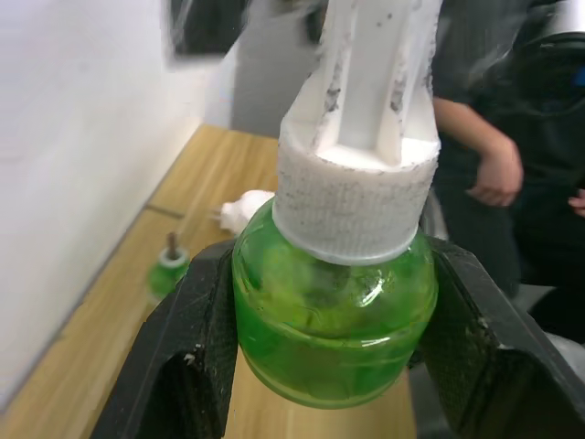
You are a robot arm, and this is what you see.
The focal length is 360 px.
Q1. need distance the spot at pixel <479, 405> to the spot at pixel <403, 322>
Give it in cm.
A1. About 1.9 centimeters.

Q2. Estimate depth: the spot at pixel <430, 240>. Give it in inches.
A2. About 3.0 inches.

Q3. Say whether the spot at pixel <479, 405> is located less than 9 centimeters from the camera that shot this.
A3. Yes.

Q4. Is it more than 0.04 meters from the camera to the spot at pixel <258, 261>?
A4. Yes.

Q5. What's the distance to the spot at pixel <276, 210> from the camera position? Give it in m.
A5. About 0.064 meters.

